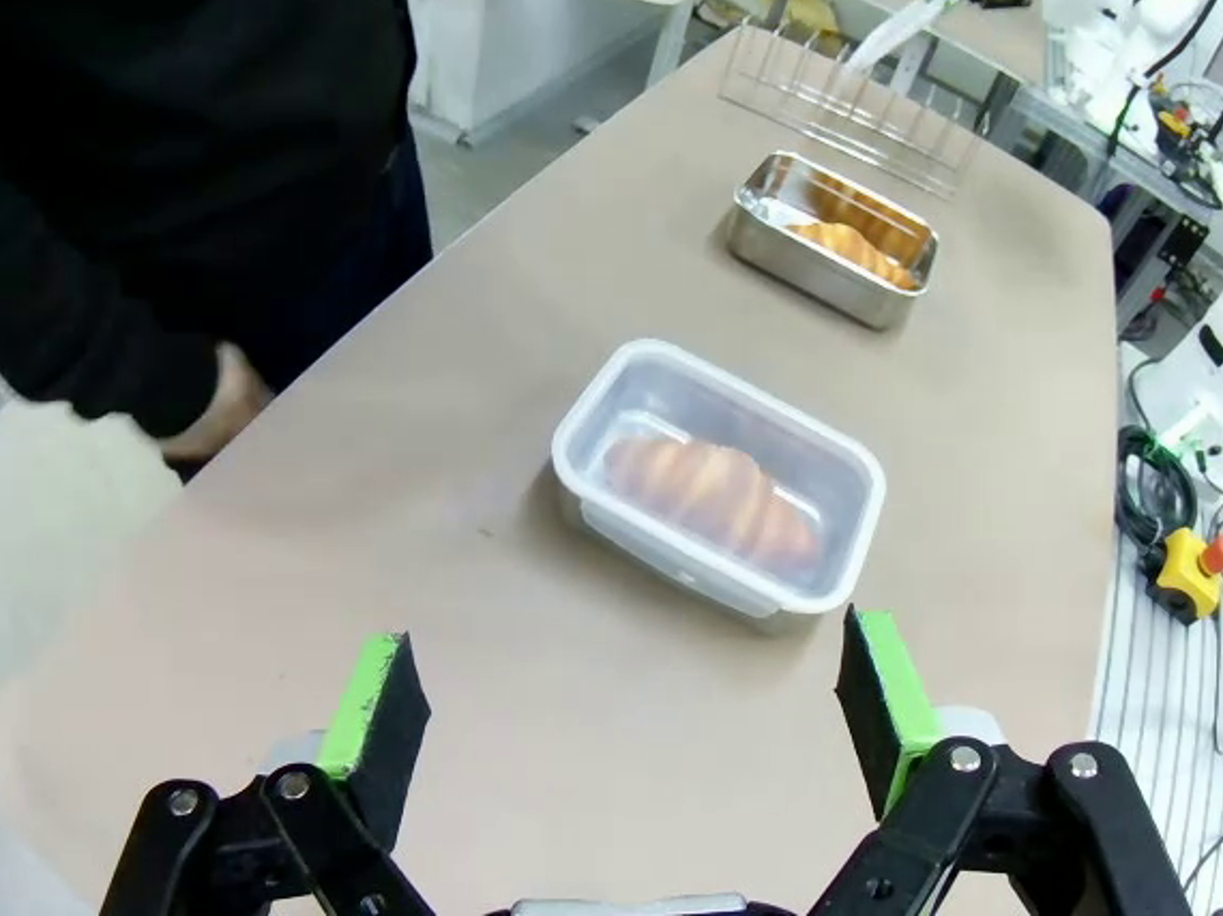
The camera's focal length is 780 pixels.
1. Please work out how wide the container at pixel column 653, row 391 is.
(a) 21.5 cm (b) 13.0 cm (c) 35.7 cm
b
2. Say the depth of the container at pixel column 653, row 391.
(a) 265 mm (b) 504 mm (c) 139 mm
b
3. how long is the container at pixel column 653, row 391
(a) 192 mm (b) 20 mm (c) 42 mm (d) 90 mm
a
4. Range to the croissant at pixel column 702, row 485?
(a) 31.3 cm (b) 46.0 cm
b
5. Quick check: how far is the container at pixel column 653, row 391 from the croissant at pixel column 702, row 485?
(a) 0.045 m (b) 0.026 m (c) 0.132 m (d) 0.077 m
d
